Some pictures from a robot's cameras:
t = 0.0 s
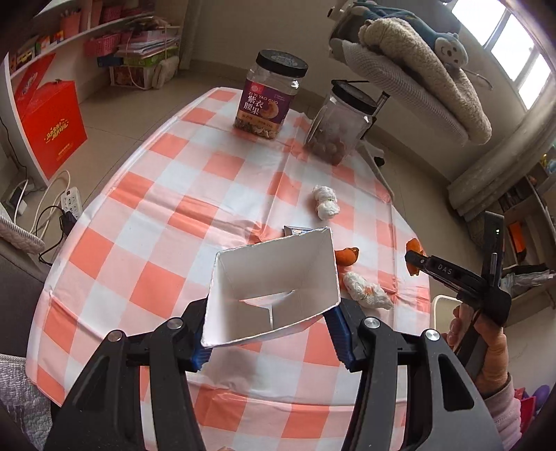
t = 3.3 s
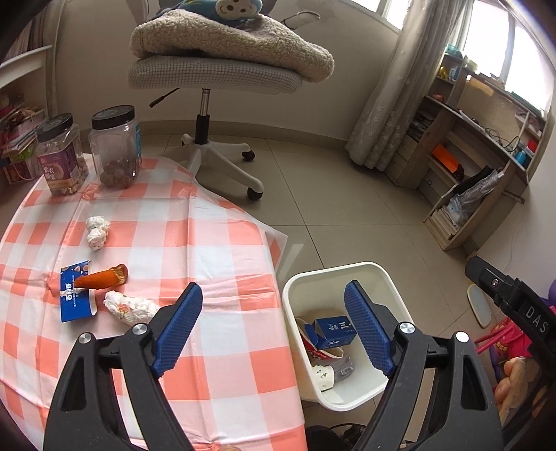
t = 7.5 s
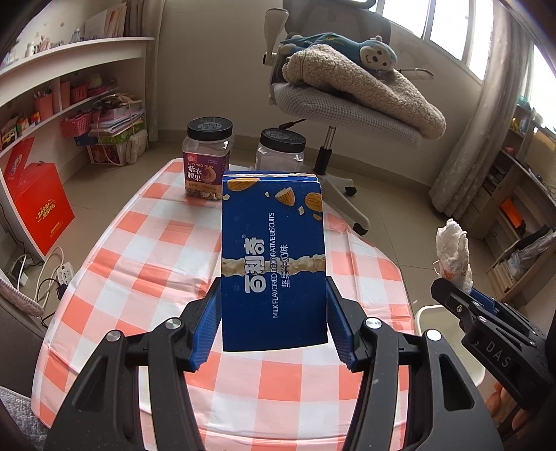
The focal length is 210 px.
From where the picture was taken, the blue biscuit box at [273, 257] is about 11 cm away.
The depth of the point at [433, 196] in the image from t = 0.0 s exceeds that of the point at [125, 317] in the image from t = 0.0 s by 93 cm.
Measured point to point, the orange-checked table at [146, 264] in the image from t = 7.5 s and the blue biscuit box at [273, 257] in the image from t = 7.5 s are 31 cm apart.
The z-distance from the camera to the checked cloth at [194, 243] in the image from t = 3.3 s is 32 cm.
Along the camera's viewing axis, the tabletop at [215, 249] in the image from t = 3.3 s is 33 cm out.
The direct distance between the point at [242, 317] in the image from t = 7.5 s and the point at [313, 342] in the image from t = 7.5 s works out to 4 cm.
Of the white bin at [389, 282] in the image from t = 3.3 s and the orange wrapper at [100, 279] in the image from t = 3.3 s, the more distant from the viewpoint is the white bin.
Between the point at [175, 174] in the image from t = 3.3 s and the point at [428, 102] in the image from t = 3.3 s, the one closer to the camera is the point at [175, 174] in the image from t = 3.3 s.
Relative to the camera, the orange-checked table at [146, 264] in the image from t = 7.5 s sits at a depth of 32 cm.
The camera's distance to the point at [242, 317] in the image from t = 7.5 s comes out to 10 cm.
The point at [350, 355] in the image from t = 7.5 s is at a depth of 6 cm.
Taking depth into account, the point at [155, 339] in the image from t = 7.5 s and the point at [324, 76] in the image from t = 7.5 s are 57 cm apart.
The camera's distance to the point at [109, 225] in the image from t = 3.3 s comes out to 30 cm.
